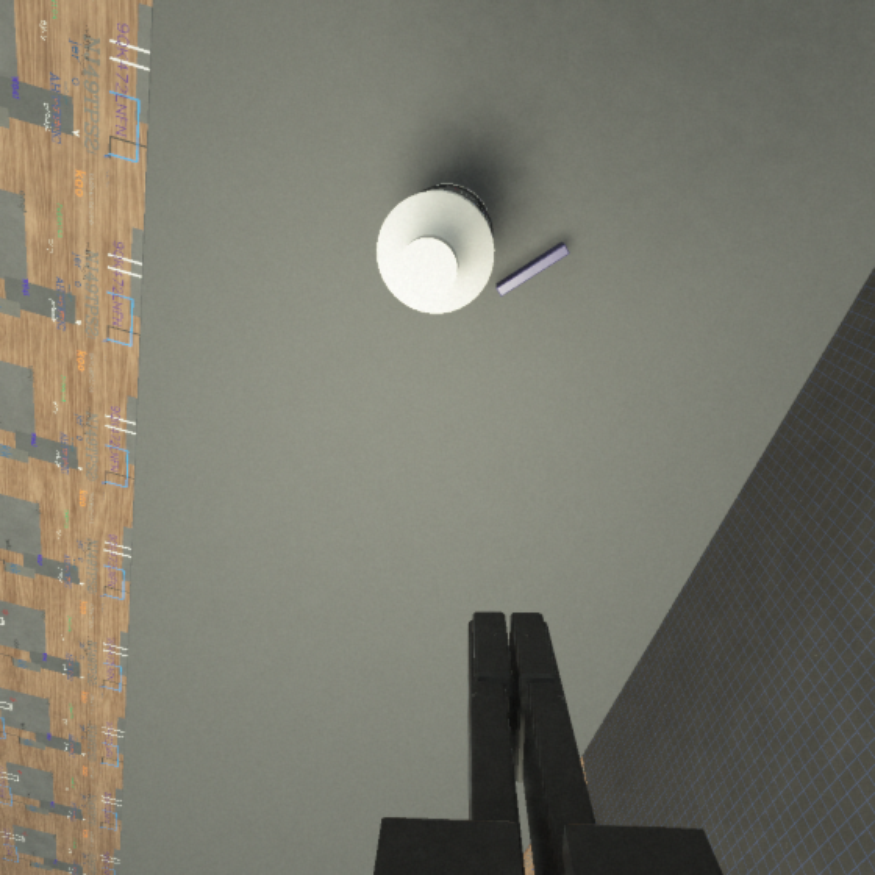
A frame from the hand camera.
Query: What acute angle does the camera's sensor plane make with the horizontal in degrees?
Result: Roughly 26°
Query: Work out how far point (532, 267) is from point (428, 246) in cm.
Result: Roughly 15.6 centimeters
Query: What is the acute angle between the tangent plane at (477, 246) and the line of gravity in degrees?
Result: Roughly 34°
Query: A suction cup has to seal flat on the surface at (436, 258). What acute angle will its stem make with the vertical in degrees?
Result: Roughly 0°
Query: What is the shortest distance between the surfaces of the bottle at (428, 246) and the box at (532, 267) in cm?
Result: Roughly 1.9 centimeters
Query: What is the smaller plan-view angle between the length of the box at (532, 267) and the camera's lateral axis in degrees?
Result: Roughly 34°
